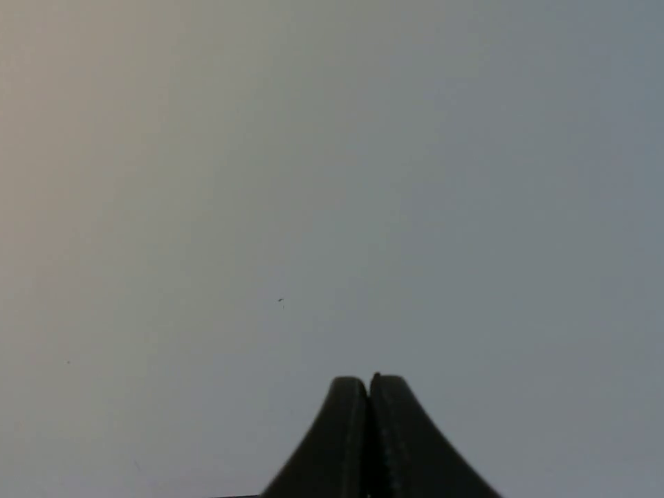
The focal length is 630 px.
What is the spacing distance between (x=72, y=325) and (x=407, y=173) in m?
0.388

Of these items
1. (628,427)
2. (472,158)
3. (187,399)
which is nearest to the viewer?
(628,427)

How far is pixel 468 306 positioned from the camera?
60.8cm

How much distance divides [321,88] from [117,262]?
0.276 m

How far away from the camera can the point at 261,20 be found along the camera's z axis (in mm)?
603

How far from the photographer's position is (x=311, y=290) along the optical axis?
24.61 inches

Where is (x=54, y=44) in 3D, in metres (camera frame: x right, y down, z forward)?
(-0.277, -0.205, 0.634)

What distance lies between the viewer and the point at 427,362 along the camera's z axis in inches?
24.42

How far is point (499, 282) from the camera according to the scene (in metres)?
0.600

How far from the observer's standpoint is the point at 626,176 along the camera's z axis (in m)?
0.568

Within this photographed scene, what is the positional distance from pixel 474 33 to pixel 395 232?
196 millimetres

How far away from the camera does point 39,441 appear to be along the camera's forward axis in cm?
69.4

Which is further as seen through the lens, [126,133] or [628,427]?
[126,133]

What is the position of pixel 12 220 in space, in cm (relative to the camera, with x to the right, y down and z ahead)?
(-33.7, -2.9, 66.6)

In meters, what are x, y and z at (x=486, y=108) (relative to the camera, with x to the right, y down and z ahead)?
(0.143, -0.130, 0.580)

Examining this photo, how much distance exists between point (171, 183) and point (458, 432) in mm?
380

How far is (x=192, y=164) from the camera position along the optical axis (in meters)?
0.627

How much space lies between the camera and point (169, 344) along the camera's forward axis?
2.158ft

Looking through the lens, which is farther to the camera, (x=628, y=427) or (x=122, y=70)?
(x=122, y=70)

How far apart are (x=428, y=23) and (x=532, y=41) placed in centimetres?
9.5

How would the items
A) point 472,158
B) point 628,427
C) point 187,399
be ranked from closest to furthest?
1. point 628,427
2. point 472,158
3. point 187,399

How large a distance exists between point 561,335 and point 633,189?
14.9 cm
